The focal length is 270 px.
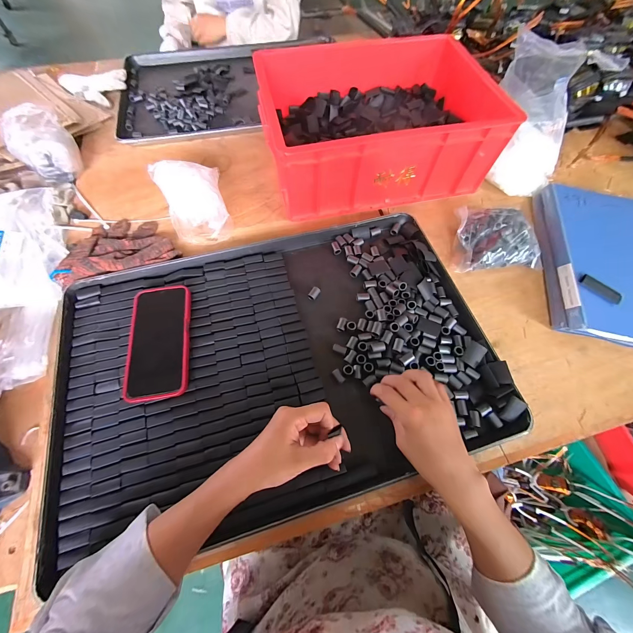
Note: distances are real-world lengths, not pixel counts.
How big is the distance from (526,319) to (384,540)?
1.338 ft

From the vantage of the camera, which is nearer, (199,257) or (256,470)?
(256,470)

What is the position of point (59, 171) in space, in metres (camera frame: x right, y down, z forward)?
(-0.499, -0.281, 0.529)

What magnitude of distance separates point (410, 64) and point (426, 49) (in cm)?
3.5

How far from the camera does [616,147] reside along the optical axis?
0.63m

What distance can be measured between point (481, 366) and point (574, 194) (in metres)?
0.40

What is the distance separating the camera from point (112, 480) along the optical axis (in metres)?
0.33

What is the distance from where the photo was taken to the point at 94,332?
0.40m

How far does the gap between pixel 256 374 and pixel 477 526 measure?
0.976ft

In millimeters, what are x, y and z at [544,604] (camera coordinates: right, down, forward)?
(220, 277, 262)

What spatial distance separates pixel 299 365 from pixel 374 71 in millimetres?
649

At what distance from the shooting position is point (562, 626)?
0.845 feet

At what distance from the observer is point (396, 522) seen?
47.2 centimetres

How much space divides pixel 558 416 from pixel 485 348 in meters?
0.13

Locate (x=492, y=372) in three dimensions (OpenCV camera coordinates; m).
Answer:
(0.245, 0.078, 0.380)

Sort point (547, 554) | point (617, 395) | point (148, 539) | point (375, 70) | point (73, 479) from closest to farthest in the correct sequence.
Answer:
point (148, 539), point (73, 479), point (617, 395), point (375, 70), point (547, 554)

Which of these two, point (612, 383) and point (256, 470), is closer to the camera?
point (256, 470)

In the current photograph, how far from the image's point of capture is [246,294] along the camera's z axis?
0.44 m

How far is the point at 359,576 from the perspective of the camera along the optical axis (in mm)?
355

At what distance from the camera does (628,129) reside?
641mm

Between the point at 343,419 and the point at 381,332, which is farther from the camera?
the point at 381,332

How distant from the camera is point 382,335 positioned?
40.3 cm

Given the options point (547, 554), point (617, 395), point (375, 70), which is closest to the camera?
point (617, 395)
